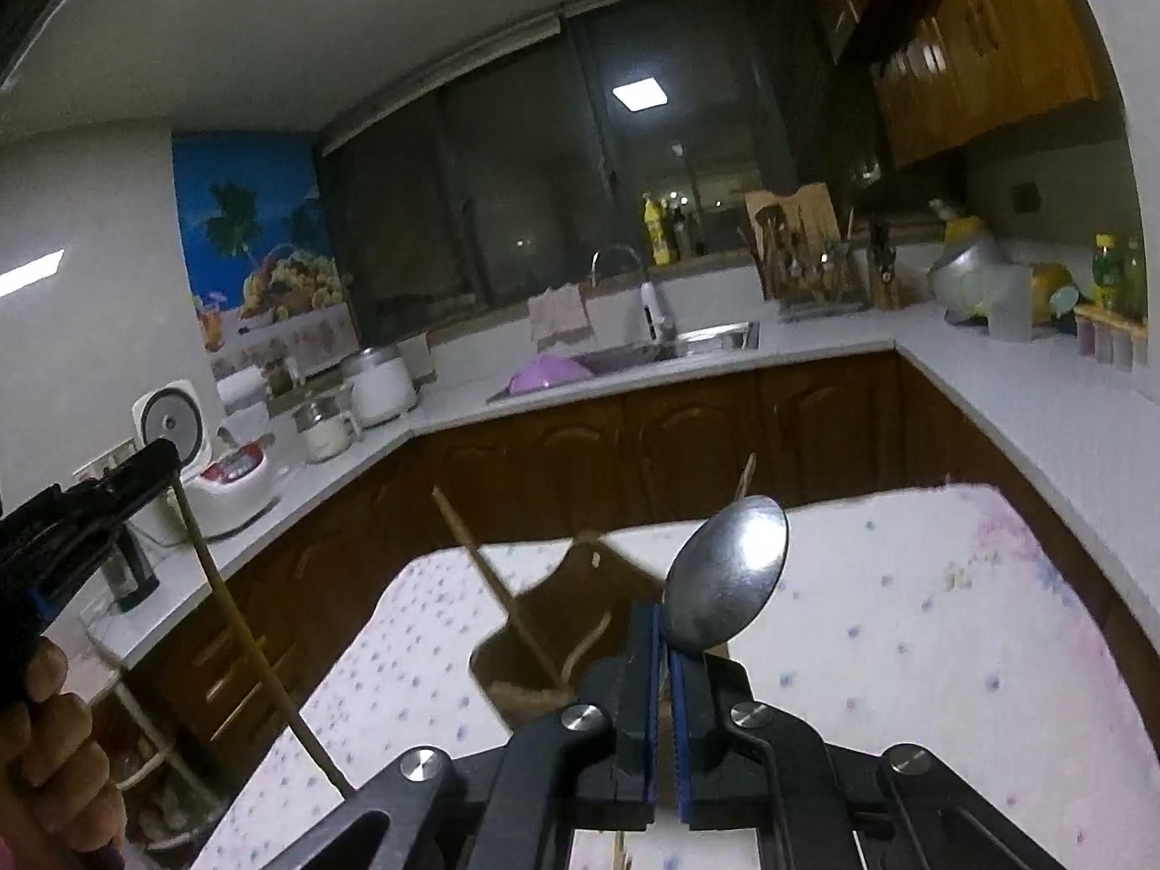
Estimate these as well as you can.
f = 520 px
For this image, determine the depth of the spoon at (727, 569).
0.10 meters
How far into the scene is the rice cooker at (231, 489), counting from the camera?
0.95 meters
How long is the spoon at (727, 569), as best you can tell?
0.04 meters
